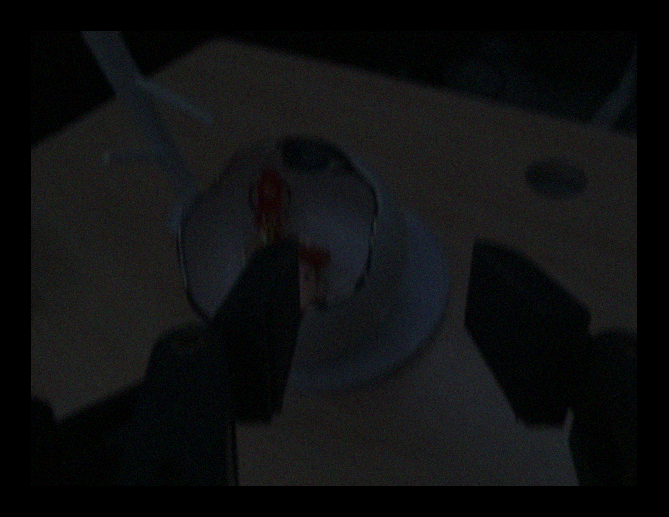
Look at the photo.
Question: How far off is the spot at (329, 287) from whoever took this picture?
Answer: About 0.271 m

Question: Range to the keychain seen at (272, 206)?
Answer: About 0.292 m

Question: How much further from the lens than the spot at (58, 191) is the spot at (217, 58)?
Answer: About 0.141 m

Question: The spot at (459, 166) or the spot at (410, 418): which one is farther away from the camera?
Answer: The spot at (459, 166)

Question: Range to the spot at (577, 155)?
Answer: About 0.352 m

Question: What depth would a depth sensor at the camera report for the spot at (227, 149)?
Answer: About 0.448 m

